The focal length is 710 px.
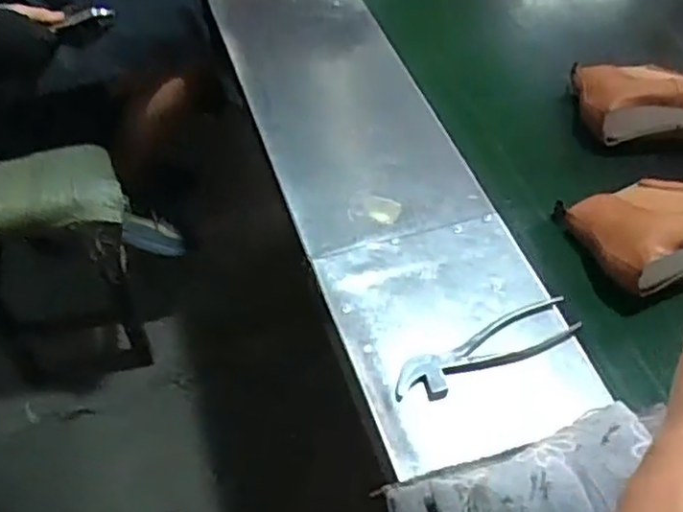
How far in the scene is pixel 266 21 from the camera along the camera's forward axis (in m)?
1.036

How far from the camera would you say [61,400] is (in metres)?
1.394

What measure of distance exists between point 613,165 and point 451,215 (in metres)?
0.276

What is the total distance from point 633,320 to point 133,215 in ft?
3.000

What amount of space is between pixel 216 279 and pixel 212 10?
0.560 meters

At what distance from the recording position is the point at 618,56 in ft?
4.093

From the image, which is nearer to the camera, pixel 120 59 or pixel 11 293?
pixel 120 59

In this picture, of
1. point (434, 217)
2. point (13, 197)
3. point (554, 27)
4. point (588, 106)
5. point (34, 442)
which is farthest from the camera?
point (34, 442)

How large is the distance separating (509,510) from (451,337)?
0.672 ft

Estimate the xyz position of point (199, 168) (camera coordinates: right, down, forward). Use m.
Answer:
(-0.251, -0.155, 1.252)

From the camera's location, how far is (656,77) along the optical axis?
34.84 inches

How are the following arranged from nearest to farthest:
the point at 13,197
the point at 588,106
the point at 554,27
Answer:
1. the point at 588,106
2. the point at 13,197
3. the point at 554,27

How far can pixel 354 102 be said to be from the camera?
3.031 ft

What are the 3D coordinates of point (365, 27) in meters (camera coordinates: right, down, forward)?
(0.035, -0.341, 1.050)

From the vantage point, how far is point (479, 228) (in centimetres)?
77.7

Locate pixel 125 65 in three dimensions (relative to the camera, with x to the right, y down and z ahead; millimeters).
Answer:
(-327, -288, 1076)

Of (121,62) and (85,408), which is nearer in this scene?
(121,62)

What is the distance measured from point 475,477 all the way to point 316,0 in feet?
2.540

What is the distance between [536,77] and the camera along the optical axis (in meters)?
1.208

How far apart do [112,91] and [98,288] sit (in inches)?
16.33

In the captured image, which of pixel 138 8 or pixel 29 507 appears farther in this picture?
pixel 29 507

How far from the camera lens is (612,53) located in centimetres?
123.1

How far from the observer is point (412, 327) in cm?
69.4
